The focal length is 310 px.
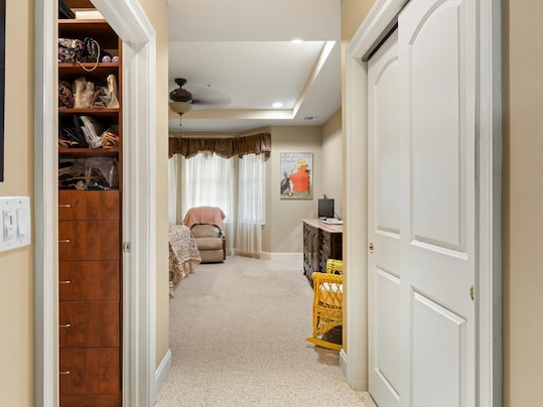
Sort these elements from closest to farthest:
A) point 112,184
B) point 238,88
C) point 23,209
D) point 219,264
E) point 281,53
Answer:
point 23,209 → point 112,184 → point 281,53 → point 238,88 → point 219,264

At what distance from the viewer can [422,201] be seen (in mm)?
1319

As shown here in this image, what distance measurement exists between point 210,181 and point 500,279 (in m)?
6.18

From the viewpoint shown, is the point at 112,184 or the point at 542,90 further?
the point at 112,184

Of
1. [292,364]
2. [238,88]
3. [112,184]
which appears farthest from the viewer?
[238,88]

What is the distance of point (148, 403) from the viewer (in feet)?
5.49

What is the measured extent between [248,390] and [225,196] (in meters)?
5.03

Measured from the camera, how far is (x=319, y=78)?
3.78m

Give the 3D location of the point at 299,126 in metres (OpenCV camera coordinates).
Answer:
(0.55, -1.54, 6.30)

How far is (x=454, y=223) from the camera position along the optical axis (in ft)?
3.63

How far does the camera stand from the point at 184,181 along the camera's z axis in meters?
6.64

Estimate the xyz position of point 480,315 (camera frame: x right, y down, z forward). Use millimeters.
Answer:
(594, 321, 933)

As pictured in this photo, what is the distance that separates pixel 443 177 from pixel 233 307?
108 inches

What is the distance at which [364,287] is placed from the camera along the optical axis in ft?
6.47

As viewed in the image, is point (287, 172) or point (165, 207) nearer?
point (165, 207)

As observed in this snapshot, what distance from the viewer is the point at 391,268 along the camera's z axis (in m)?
1.67

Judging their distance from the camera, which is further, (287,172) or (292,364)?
(287,172)

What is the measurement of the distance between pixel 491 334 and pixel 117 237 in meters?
1.66

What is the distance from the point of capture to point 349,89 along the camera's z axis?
1.98 metres

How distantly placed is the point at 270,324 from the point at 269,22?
102 inches

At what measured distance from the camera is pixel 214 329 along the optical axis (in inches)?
110

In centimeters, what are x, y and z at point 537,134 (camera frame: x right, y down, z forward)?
(63, -16, 78)

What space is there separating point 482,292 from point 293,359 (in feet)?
5.60
